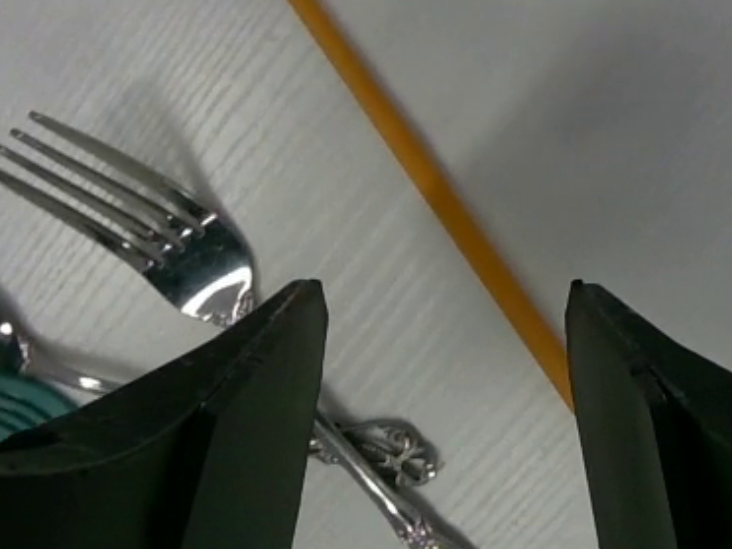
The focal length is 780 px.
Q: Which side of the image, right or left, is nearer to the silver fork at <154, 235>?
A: left
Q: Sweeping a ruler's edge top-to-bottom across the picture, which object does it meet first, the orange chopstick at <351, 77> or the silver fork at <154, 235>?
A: the orange chopstick
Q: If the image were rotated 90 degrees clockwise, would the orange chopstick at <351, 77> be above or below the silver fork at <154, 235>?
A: below
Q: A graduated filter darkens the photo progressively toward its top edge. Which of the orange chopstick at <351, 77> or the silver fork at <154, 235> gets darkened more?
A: the orange chopstick
